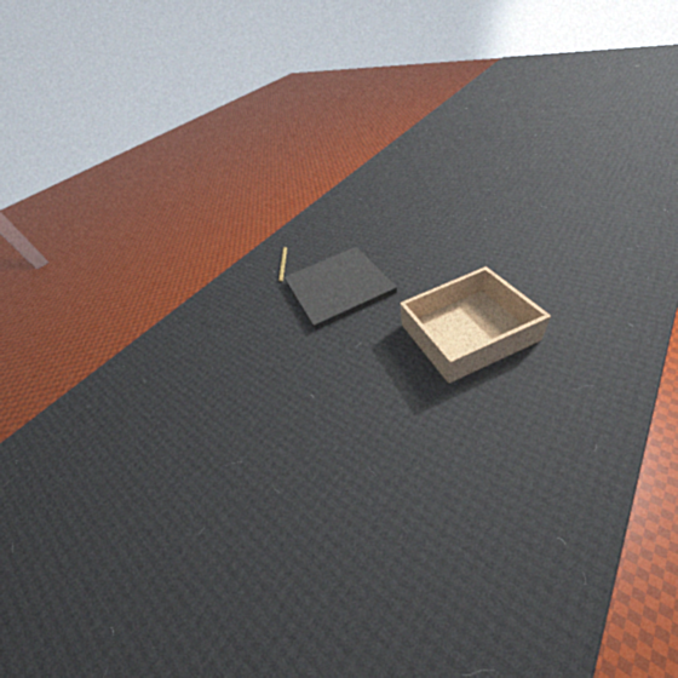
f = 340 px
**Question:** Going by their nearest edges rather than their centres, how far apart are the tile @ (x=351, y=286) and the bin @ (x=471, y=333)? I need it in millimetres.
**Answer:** 49 mm.

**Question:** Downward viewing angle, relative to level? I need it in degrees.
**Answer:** 46 degrees.

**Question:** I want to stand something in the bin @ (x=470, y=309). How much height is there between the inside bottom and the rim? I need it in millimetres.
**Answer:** 29 mm.

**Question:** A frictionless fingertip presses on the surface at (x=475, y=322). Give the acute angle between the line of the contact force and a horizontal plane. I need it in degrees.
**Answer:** 90 degrees.

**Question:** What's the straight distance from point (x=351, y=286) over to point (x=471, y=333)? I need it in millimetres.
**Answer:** 154 mm.

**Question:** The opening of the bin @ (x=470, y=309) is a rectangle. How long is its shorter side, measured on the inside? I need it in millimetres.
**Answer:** 83 mm.

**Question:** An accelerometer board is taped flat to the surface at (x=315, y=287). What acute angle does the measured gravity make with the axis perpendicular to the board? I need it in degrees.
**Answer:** 0 degrees.

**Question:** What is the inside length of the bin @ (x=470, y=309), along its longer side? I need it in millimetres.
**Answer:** 97 mm.

